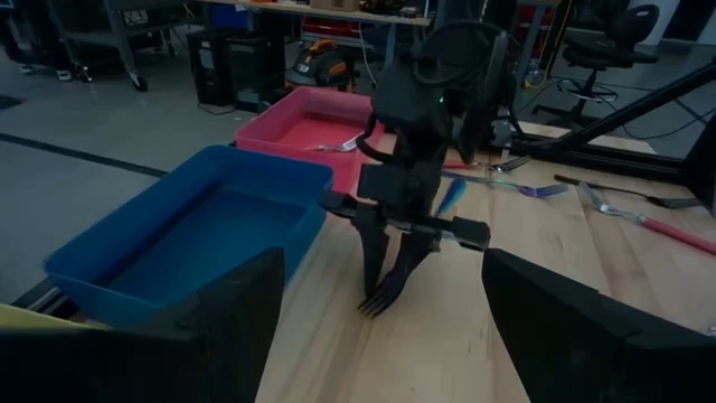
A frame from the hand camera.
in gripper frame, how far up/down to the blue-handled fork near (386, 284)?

Down: 0.152 m

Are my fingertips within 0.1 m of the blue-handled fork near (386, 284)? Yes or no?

No

